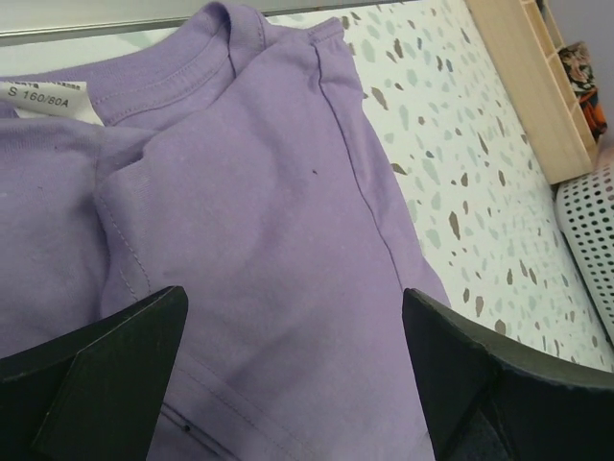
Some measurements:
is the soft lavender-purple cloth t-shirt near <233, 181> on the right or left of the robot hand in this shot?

Left

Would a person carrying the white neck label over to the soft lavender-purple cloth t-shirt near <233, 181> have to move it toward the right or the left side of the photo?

Right

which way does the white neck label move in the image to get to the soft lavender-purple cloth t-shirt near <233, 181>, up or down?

Down

